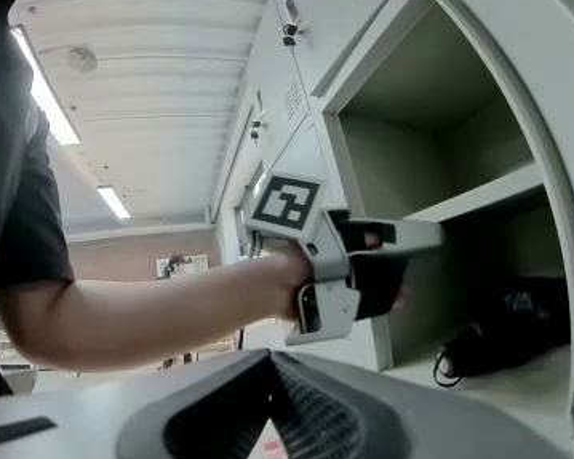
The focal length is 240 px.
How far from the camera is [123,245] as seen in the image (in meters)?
4.093

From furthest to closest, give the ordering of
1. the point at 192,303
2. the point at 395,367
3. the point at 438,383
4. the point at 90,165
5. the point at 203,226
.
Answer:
1. the point at 203,226
2. the point at 90,165
3. the point at 395,367
4. the point at 438,383
5. the point at 192,303

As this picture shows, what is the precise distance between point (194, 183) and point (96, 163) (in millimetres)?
1492

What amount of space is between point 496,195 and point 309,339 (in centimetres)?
23.8

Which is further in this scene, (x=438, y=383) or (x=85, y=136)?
(x=85, y=136)

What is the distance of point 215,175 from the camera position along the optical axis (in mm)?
3660

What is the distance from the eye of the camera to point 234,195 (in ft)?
12.767

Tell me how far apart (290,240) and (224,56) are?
2.187m

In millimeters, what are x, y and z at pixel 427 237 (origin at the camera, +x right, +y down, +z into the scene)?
(127, 7, 201)

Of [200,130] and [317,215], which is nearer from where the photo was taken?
[317,215]

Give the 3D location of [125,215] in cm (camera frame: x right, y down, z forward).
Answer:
(-260.4, -24.1, 347.9)

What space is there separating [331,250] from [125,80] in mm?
2455

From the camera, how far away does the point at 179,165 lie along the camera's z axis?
317.5cm

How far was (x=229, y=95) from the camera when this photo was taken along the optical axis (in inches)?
86.99

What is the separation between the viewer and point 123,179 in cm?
312.7

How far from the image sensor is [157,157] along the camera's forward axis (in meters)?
2.879

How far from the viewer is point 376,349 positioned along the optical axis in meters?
0.319

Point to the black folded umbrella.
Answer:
(514, 312)
